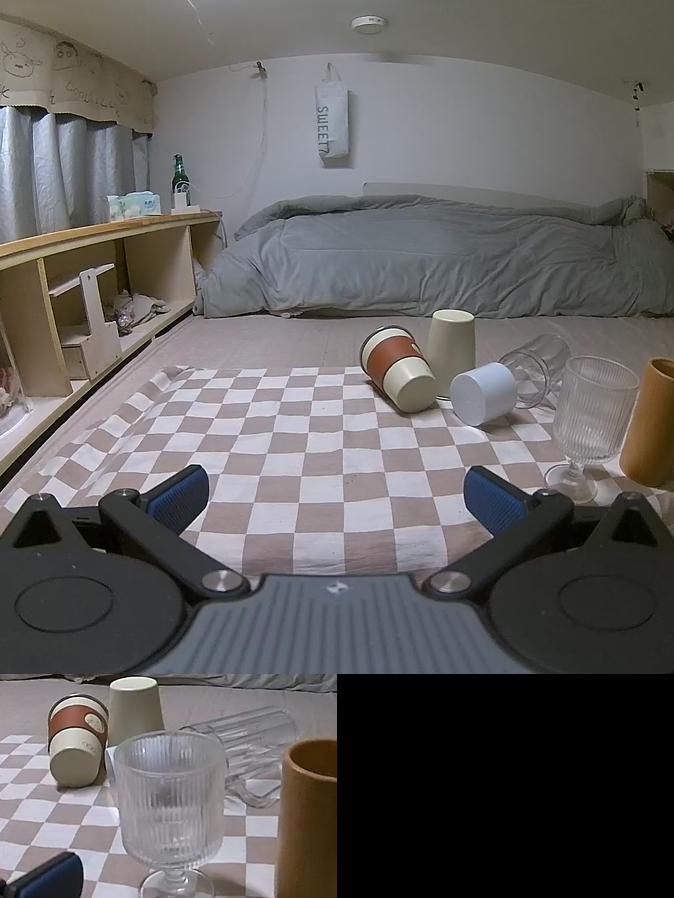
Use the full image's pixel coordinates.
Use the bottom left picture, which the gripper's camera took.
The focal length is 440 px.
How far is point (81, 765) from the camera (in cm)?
46.2
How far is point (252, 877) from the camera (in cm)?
34.4
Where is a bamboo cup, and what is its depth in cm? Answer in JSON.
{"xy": [326, 827], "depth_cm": 26.5}
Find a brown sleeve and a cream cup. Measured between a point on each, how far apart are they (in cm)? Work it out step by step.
Brown sleeve: at (75, 717), depth ≈ 48.9 cm
Cream cup: at (135, 709), depth ≈ 48.1 cm
Difference across the image ≈ 7.5 cm
Depth difference = 48.9 − 48.1 = 0.8 cm
Straight-line distance = √(difference across the image² + depth difference²) = √(7.5² + 0.8²) = 7.5 cm
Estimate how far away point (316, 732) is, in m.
0.850
